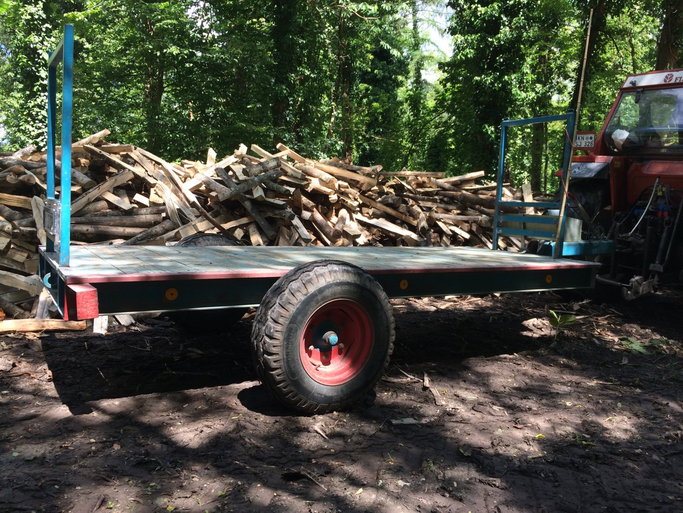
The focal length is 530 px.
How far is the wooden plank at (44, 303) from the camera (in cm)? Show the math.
Endpoints: (44, 287), (38, 319)
Real span ≈ 35.8 cm
Apparent span = √((44 - 38)² + (319 - 287)²) = 33 px
Depth = focal length × real span / apparent span = 530 × 35.8 / 33 = 575.0 cm
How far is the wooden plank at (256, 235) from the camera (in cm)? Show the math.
Endpoints: (251, 222), (262, 246)
Real span ≈ 39.0 cm
Apparent span = √((262 - 251)² + (246 - 222)²) = 26 px
Depth = focal length × real span / apparent span = 530 × 39.0 / 26 = 795.0 cm
